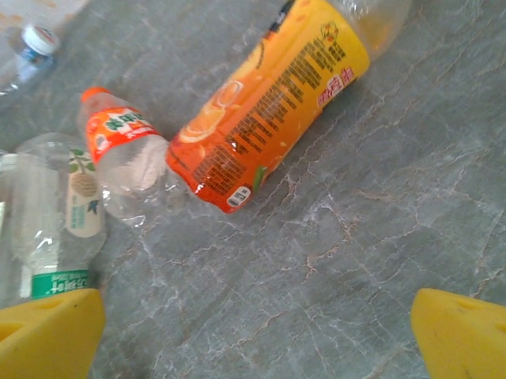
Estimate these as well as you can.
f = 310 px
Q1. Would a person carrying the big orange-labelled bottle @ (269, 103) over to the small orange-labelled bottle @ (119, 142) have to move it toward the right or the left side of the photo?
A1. Left.

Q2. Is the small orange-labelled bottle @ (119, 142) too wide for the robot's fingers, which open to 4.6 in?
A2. No.

